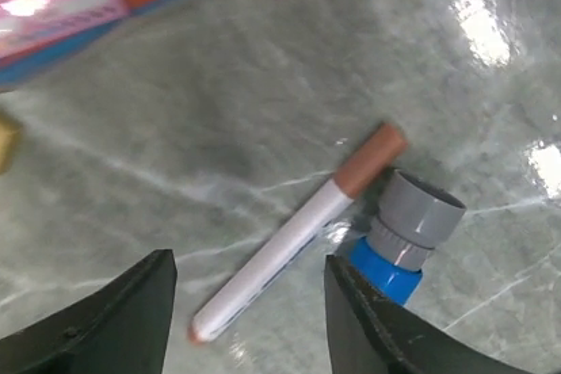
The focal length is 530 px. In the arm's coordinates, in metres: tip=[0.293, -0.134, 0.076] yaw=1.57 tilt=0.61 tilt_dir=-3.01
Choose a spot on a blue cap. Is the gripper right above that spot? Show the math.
Blue cap: pixel (401, 233)
Where the gripper would land: (274, 198)
Offset right in the picture: about 0.049 m
Offset up in the picture: about -0.004 m
Picture right, in the arm's axes = (cos(yaw), sin(yaw)) = (cos(1.57), sin(1.57)) = (0.001, 1.000)
Picture up, in the arm's axes = (-sin(yaw), cos(yaw)) = (-1.000, 0.001)
Move = offset right * picture right + offset up * picture up = 0.049 * (0.001, 1.000) + (-0.004) * (-1.000, 0.001) = (0.004, 0.049) m
New position = tip + move = (0.293, -0.134) + (0.004, 0.049) = (0.297, -0.085) m
Distance to move = sqrt(0.004^2 + 0.049^2) = 0.049 m
Lined up (within 0.02 m)? 0.049 >= 0.02, so no
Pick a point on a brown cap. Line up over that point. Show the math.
Brown cap: pixel (371, 157)
Where the gripper would land: (274, 198)
Offset right in the picture: about 0.038 m
Offset up in the picture: about 0.019 m
Picture right, in the arm's axes = (cos(yaw), sin(yaw)) = (cos(1.57), sin(1.57)) = (0.001, 1.000)
Picture up, in the arm's axes = (-sin(yaw), cos(yaw)) = (-1.000, 0.001)
Move = offset right * picture right + offset up * picture up = 0.038 * (0.001, 1.000) + 0.019 * (-1.000, 0.001) = (-0.019, 0.038) m
New position = tip + move = (0.293, -0.134) + (-0.019, 0.038) = (0.274, -0.096) m
Distance to move = sqrt((-0.019)^2 + 0.038^2) = 0.042 m
Lined up already (within 0.02 m)? 0.042 >= 0.02, so no
